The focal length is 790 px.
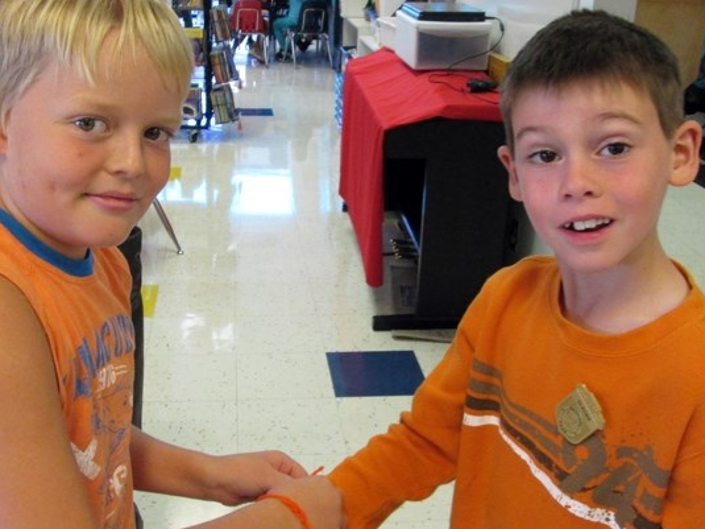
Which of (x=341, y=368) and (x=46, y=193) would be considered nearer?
(x=46, y=193)

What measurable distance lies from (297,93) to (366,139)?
16.5 feet

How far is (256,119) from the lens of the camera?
680 cm

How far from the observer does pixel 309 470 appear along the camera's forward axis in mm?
2201

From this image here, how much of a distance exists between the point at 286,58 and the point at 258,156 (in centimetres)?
513

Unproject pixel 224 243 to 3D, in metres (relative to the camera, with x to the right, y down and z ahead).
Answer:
(-0.65, -0.11, 3.97)

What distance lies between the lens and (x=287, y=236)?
4.09m

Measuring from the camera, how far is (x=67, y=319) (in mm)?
801

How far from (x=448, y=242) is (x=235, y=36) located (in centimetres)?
750

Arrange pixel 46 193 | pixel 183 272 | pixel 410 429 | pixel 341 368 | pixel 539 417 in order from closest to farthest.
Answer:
pixel 46 193
pixel 539 417
pixel 410 429
pixel 341 368
pixel 183 272

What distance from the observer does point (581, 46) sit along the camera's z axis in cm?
86

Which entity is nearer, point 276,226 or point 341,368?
point 341,368

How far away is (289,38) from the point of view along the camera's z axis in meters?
10.3

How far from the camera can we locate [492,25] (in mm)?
3503

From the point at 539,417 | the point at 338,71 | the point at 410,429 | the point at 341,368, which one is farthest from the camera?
the point at 338,71

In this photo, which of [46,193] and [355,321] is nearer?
[46,193]

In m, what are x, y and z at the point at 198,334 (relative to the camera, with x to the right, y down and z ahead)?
(-0.59, 0.27, 2.99)

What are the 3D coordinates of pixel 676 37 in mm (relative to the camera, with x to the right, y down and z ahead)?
(2050, -1437, 5137)

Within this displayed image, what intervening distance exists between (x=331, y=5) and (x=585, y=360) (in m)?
9.40

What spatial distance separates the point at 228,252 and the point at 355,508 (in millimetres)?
2827

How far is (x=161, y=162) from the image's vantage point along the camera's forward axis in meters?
0.84

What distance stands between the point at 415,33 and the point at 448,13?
16 cm

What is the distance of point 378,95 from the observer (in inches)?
134
